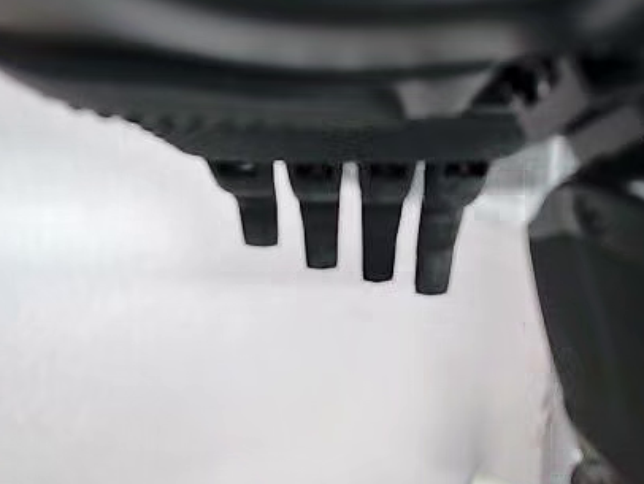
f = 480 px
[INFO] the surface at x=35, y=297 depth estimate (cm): 64.2
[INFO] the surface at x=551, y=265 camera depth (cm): 7.6
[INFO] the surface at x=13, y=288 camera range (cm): 62.3
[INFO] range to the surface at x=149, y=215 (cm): 78.6
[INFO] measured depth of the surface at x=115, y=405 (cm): 71.7
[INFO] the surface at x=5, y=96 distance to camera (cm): 63.5
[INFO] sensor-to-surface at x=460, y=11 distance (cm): 5.0
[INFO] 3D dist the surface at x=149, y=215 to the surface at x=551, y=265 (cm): 77.4
